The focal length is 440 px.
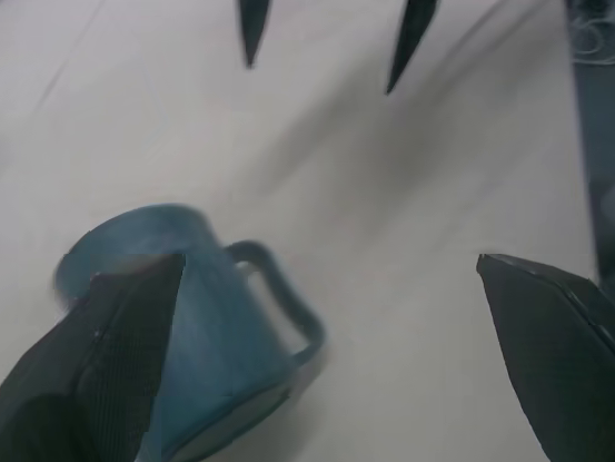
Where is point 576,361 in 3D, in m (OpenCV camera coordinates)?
(0.042, 0.020, 0.068)

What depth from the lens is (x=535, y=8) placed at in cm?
34.2

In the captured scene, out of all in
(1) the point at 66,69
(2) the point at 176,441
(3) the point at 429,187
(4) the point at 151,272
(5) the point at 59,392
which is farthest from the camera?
(1) the point at 66,69

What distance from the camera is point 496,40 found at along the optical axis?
32.9cm

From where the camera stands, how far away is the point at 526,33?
329mm

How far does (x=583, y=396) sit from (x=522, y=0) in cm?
37.4

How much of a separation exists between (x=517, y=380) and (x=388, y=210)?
17.6 centimetres

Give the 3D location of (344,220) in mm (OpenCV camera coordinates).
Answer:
(21, -6, 256)

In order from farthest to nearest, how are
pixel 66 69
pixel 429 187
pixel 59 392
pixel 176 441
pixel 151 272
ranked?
pixel 66 69, pixel 429 187, pixel 176 441, pixel 151 272, pixel 59 392

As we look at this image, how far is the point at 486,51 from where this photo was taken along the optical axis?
325mm

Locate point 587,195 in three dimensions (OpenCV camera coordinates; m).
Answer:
(0.161, -0.020, 0.250)

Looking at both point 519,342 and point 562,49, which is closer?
point 519,342

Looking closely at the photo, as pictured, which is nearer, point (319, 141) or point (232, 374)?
point (232, 374)

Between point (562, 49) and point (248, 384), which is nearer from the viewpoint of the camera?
point (248, 384)

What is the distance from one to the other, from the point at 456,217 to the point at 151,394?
207mm

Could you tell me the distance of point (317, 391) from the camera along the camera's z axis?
0.670 feet

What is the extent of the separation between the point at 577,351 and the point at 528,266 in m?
0.021

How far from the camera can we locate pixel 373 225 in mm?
253

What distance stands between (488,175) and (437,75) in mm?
96

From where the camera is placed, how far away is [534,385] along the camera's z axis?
0.079 meters

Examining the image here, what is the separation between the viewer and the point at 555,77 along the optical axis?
0.304 meters

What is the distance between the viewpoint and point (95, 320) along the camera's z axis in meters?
0.065

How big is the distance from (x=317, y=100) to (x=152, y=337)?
26.1 cm
